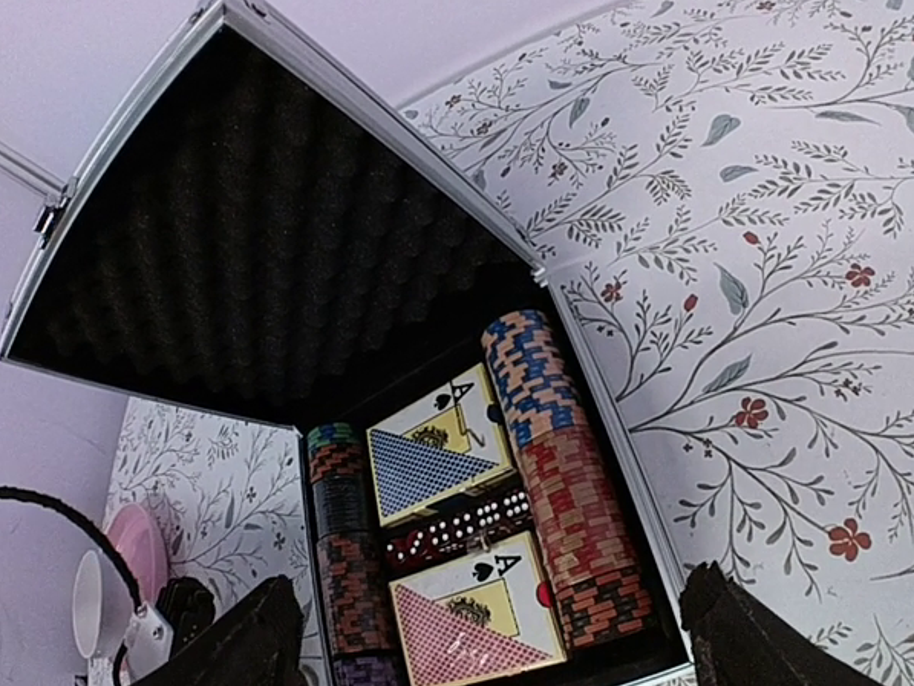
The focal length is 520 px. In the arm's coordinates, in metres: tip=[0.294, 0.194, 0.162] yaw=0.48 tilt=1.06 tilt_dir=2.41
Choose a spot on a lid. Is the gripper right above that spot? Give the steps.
Lid: at (256, 224)
Spot straight below the gripper: (661, 594)
Gap right in the image ≈ -0.102 m
Gap up in the image ≈ 0.141 m
Image right, in the arm's axes = (cos(yaw), sin(yaw)) = (cos(0.48), sin(0.48)) = (0.887, 0.462)
Image up, in the arm's axes = (-sin(yaw), cos(yaw)) = (-0.462, 0.887)
Move = gap right · image right + gap up · image up = -0.102 · (0.887, 0.462) + 0.141 · (-0.462, 0.887) = (-0.156, 0.078) m
Goal = tip + move = (0.294, 0.194) + (-0.156, 0.078) = (0.138, 0.272) m
Length of the move = √((-0.156)² + 0.078²) = 0.174 m
Lined up (within 0.02 m)? 0.174 ≥ 0.02, so no
